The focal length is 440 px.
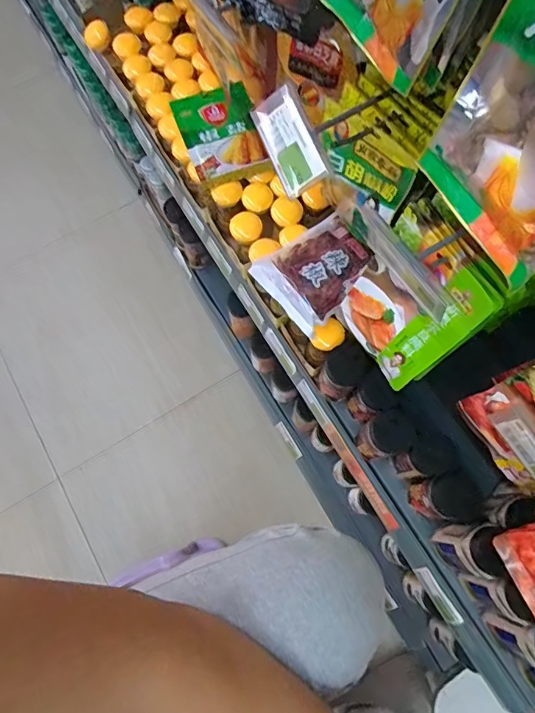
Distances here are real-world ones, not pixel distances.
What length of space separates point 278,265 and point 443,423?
11.90 inches

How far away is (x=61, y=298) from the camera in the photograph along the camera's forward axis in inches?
55.03

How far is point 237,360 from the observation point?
106.4 centimetres

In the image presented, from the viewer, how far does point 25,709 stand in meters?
0.240

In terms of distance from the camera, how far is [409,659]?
35.42 inches

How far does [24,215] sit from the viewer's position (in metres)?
1.233

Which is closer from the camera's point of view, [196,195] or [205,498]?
[196,195]

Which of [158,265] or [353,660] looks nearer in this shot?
[353,660]

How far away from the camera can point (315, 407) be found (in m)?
0.714

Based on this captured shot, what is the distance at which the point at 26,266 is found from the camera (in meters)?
1.351

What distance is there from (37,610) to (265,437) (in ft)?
2.828

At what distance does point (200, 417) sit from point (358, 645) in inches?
31.04

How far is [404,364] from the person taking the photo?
48.4 centimetres

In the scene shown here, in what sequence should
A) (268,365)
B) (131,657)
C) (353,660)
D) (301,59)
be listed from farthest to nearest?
(268,365), (301,59), (353,660), (131,657)

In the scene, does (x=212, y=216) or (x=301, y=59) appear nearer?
(x=301, y=59)

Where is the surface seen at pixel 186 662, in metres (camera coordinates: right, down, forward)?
(-0.054, 0.205, 0.299)

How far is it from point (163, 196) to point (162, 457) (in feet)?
2.034

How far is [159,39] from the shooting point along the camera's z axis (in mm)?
758

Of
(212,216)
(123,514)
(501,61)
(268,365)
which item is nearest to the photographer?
(501,61)

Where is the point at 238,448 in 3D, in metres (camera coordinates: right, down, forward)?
(-0.073, 0.233, 1.124)

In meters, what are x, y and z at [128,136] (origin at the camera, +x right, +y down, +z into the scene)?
(-0.298, -0.473, 0.956)

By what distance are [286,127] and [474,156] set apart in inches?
7.17

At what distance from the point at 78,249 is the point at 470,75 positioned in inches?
48.67
